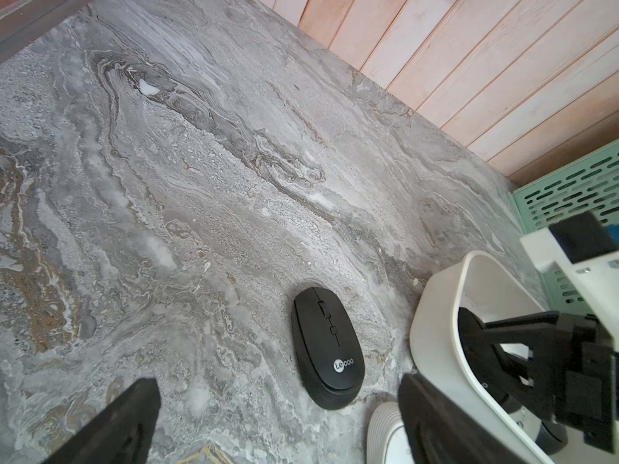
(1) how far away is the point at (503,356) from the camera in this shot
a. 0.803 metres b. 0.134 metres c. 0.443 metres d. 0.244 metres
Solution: d
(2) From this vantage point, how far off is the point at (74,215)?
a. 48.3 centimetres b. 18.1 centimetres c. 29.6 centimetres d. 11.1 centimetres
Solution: b
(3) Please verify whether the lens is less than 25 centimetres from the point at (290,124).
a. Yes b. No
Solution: b
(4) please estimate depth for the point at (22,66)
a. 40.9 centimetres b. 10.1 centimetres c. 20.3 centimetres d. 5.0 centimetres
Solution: c
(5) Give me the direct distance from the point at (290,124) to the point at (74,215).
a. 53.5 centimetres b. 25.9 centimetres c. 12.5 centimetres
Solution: b
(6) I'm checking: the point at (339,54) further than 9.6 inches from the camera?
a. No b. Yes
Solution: b
